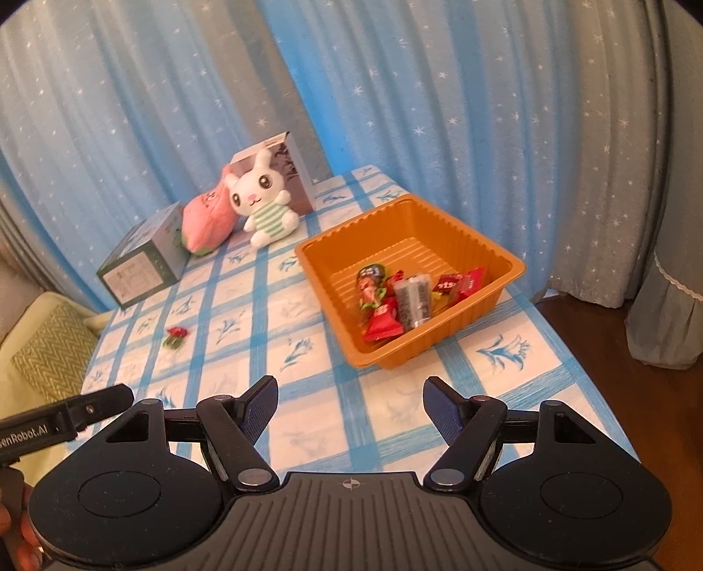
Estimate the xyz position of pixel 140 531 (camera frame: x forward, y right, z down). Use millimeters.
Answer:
(36, -35, 37)

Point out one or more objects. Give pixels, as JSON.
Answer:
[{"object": "orange tray", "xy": [462, 321]}]

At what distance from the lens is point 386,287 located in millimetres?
438

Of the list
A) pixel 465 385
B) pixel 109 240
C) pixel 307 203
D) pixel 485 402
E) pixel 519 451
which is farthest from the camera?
pixel 109 240

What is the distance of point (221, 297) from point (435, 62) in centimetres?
74.0

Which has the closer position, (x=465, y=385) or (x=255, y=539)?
(x=255, y=539)

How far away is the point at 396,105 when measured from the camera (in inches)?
29.26

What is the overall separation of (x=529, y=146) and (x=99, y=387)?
1260 millimetres

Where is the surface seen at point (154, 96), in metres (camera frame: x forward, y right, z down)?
(0.691, -0.572, -0.606)

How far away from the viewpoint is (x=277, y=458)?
1.058 ft

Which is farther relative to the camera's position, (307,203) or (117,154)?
(117,154)

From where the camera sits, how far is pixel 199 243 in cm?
69.0

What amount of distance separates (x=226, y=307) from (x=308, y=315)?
0.580ft

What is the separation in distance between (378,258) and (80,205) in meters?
1.253

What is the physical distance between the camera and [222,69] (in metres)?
0.633

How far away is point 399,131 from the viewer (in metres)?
0.793

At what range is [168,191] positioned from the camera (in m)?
0.941

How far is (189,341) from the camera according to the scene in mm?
525
